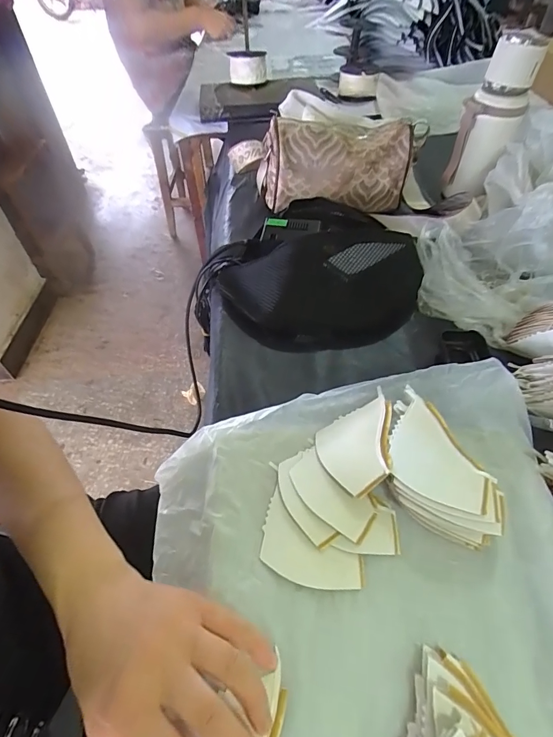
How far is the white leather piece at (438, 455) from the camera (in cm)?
33.1
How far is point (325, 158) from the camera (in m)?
0.59
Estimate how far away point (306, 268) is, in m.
0.46
